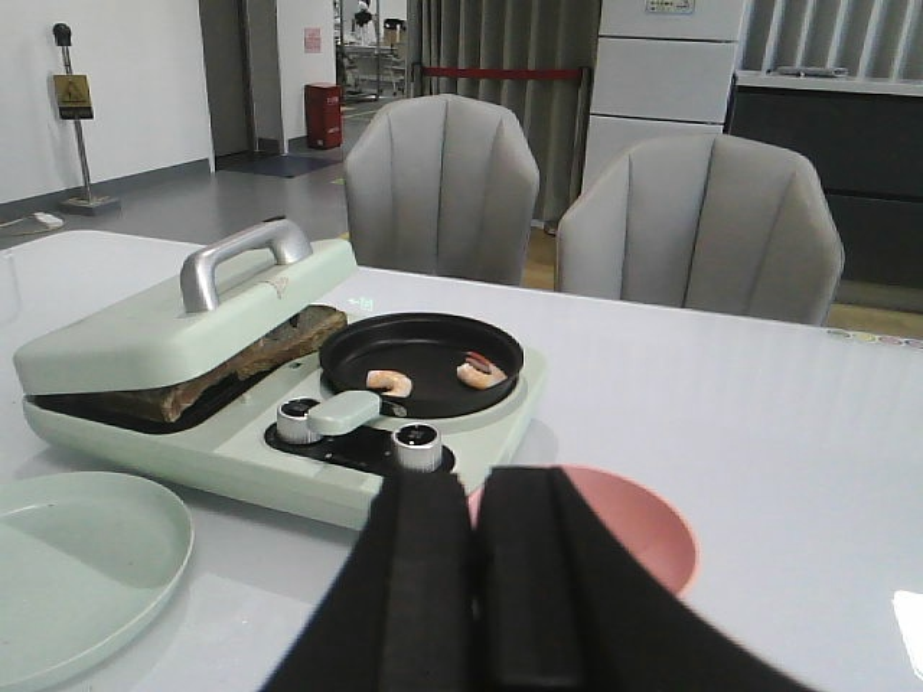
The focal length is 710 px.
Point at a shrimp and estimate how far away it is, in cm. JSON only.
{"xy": [395, 382], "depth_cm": 55.1}
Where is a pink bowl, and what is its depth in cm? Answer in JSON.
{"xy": [636, 515], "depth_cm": 44.4}
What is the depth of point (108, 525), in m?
0.472
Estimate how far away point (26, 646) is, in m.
0.379
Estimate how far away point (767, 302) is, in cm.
123.8
